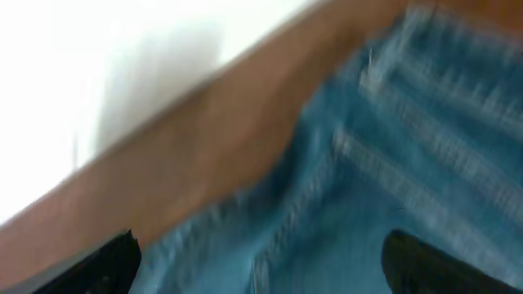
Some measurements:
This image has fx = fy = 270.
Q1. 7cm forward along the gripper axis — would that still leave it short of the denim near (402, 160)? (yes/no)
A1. yes

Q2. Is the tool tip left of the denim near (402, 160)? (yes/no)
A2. yes

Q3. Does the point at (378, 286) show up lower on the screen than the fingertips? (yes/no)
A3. yes

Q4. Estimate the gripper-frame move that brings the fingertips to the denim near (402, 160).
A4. 11.6cm to the right, 2.9cm down, 12.0cm forward

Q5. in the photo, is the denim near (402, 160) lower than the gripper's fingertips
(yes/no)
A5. no

